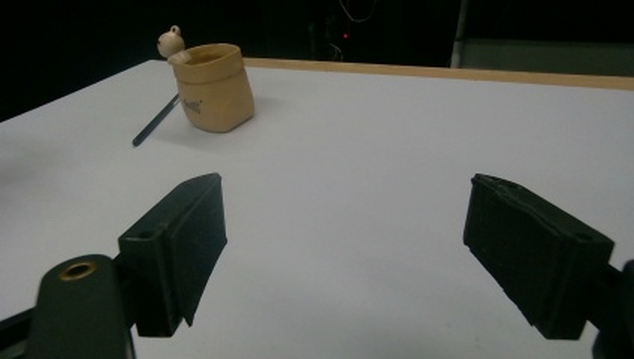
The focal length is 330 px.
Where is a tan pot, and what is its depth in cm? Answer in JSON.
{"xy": [214, 87], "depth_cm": 32.6}
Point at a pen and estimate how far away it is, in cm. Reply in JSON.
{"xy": [144, 133], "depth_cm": 37.5}
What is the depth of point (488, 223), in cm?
9.1
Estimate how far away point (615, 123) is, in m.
0.277
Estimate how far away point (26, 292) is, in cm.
21.2
